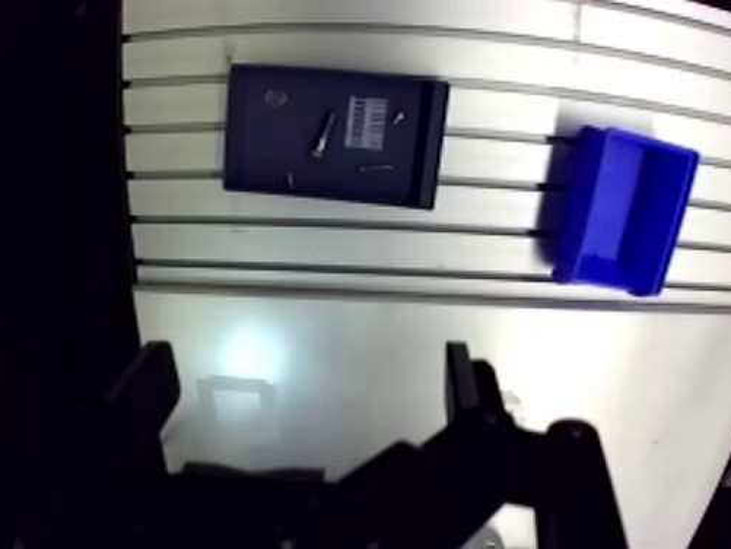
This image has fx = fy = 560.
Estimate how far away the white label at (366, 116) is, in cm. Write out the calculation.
Real size ≈ 4.9 cm
Edge pixels: (363, 148), (369, 98)
Size in pixels = √((369 - 363)² + (148 - 98)²) = 50 px
Distance from the camera = focal length × real size / size in pixels = 560 × 4.9 / 50 = 54.9 cm
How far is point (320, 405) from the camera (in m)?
0.64
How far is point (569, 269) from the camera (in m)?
0.53
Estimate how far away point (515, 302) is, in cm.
60.5
